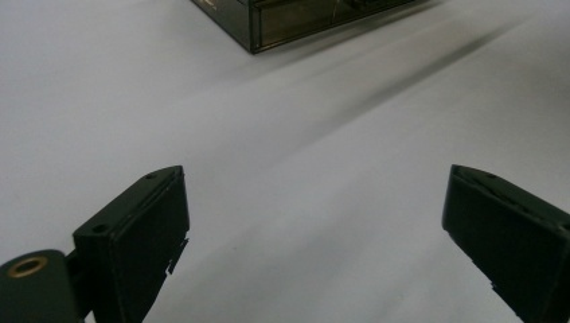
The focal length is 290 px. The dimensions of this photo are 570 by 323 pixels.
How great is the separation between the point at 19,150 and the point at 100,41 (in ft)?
0.370

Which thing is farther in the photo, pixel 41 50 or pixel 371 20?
pixel 371 20

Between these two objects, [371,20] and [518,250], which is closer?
[518,250]

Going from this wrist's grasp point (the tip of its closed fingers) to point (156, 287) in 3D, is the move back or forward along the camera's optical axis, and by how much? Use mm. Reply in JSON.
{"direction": "back", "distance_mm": 42}

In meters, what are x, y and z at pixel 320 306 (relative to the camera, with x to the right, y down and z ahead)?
(0.014, 0.058, 0.117)

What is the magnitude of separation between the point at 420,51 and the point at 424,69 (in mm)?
26

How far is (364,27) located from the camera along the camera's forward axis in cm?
26.3

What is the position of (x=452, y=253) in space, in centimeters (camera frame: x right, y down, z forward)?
(7.7, 4.2, 13.4)

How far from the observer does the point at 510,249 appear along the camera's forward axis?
0.065 m

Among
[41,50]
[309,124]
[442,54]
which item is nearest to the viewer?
[309,124]

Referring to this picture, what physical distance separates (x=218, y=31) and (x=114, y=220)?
0.221m

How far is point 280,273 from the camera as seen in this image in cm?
12.4

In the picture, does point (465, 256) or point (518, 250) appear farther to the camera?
point (465, 256)

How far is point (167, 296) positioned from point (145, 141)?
0.088 metres

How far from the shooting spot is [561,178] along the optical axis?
16.5 cm

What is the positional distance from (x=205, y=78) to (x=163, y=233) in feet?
0.505

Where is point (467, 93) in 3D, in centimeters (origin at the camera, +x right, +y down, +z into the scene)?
(13.2, -5.0, 21.1)

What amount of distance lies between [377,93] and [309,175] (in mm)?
89

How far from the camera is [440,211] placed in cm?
14.7

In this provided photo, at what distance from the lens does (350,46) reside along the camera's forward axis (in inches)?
9.54

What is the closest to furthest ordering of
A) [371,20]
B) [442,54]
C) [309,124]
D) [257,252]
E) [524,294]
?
1. [524,294]
2. [257,252]
3. [309,124]
4. [442,54]
5. [371,20]

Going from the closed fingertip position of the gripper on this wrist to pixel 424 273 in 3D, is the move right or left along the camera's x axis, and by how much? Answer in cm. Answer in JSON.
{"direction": "right", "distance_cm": 5.1}

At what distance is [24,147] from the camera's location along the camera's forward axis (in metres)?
0.158

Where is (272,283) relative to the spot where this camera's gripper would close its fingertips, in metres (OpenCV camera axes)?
(-0.015, 0.043, 0.008)

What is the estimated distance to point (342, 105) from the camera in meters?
0.194

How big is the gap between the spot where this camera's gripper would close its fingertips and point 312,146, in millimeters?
60

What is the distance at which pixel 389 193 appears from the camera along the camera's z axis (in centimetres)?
15.3
